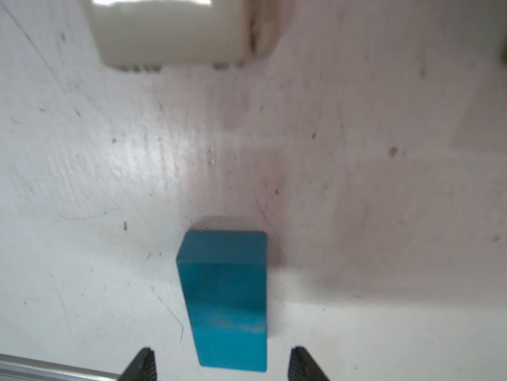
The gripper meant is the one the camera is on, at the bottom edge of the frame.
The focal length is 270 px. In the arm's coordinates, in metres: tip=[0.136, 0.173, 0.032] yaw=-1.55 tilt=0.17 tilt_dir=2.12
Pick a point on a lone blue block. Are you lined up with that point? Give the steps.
Lone blue block: pixel (223, 297)
Where the gripper would land: (232, 335)
Gap right in the image ≈ -0.004 m
Gap up in the image ≈ 0.019 m
Image right, in the arm's axes = (cos(yaw), sin(yaw)) = (cos(-1.55), sin(-1.55)) = (0.021, -1.000)
Image up, in the arm's axes = (-sin(yaw), cos(yaw)) = (1.000, 0.021)
Move = gap right * image right + gap up * image up = -0.004 * (0.021, -1.000) + 0.019 * (1.000, 0.021) = (0.019, 0.004) m
New position = tip + move = (0.136, 0.173) + (0.019, 0.004) = (0.155, 0.177) m
Length of the move = sqrt(0.019^2 + 0.004^2) = 0.019 m
Lined up (within 0.02 m)? 0.019 < 0.02, so yes
